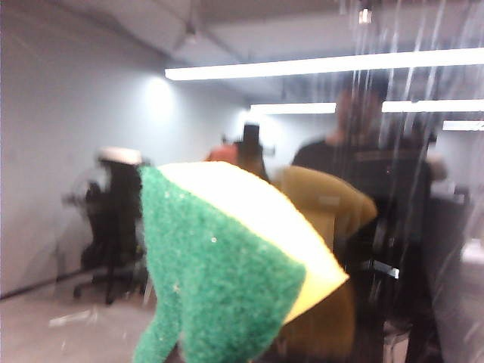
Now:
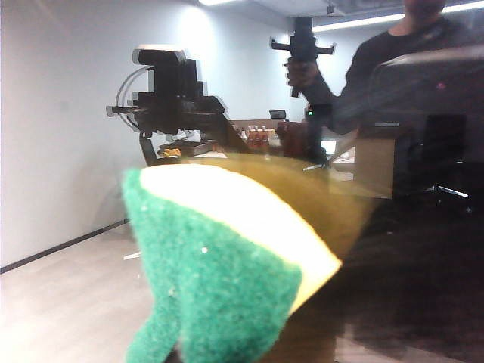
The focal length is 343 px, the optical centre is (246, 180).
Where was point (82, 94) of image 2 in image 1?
[33, 146]
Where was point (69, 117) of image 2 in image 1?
[15, 167]
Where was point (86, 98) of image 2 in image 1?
[37, 150]
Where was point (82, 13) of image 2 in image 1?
[49, 70]
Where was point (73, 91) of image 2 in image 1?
[25, 142]
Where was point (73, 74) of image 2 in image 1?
[28, 126]
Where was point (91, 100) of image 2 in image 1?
[42, 153]
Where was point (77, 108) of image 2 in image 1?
[25, 159]
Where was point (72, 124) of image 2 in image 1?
[17, 174]
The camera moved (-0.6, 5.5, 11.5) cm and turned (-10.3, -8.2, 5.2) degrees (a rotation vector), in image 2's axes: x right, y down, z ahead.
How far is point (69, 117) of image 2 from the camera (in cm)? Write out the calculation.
Same point in image 1: (15, 167)
Lens distortion: small
Corrected for the turn = (15, 167) rotated by (10.3, 8.2, -5.2) degrees = (74, 126)
Parallax in y = 126 − 117 = 9 px, too small to triangulate
Depth ≈ 321.3 cm
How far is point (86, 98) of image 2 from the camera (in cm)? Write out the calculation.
Same point in image 1: (37, 150)
Lens distortion: small
Corrected for the turn = (37, 150) rotated by (10.3, 8.2, -5.2) degrees = (90, 107)
Parallax in y = 107 − 98 = 9 px, too small to triangulate
Depth ≈ 329.7 cm
